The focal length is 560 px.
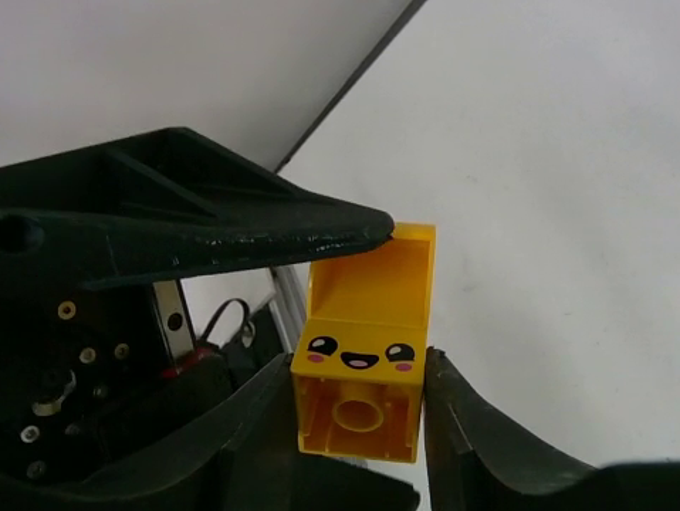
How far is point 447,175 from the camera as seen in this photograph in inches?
19.26

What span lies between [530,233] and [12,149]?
55.5 centimetres

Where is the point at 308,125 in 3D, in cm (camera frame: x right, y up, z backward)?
(-4.0, 17.0, -75.6)

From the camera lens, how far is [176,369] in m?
0.20

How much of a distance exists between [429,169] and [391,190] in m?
0.04

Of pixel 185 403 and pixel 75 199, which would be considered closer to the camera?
pixel 75 199

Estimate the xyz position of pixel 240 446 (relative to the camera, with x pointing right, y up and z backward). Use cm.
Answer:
(-1.5, -2.9, -8.5)

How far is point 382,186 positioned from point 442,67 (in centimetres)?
12.3

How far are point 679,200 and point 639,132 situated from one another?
0.06 metres

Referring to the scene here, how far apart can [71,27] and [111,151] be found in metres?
0.49

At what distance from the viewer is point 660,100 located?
37.0 centimetres

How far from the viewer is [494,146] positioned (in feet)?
1.51

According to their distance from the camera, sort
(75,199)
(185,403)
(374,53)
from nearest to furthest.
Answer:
1. (75,199)
2. (185,403)
3. (374,53)

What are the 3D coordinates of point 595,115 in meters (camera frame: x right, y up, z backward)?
(0.187, 0.102, -0.402)

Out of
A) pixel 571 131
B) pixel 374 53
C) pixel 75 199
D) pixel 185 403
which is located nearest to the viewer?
pixel 75 199

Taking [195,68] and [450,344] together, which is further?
[195,68]

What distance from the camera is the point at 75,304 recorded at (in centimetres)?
17.1

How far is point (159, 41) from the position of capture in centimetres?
60.8

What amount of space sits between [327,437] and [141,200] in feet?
0.27

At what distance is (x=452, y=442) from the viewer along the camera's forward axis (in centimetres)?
8.4

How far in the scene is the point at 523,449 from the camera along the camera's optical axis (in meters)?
0.08

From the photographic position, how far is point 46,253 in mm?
127
